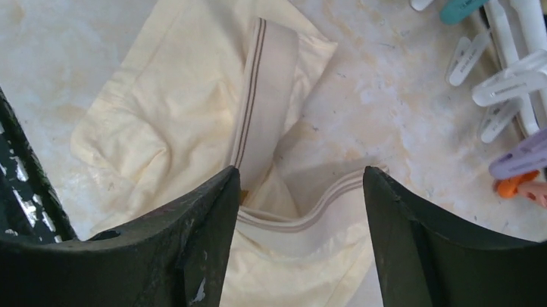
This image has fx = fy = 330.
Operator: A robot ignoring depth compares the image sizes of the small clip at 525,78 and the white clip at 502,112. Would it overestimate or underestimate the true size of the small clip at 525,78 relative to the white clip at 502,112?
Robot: overestimate
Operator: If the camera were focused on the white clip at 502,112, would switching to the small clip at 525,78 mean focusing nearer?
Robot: yes
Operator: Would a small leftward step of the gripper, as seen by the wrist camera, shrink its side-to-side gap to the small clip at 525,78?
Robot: no
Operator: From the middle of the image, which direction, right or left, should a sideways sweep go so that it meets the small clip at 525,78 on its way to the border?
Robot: right
